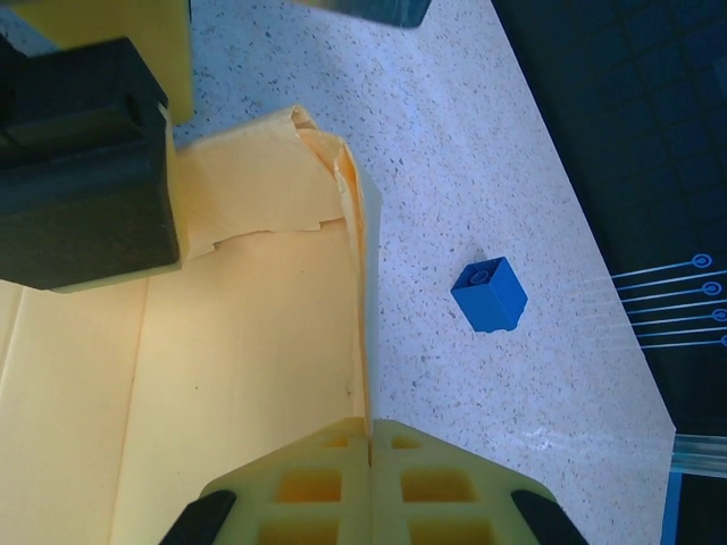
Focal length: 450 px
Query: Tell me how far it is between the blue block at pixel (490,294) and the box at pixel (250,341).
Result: 19 cm
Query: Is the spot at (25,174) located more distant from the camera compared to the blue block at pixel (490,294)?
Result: Nope
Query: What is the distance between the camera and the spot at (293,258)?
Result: 14 cm
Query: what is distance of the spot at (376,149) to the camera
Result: 28 cm
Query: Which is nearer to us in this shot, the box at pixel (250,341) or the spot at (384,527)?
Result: The spot at (384,527)
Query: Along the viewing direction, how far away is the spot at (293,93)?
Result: 24 cm
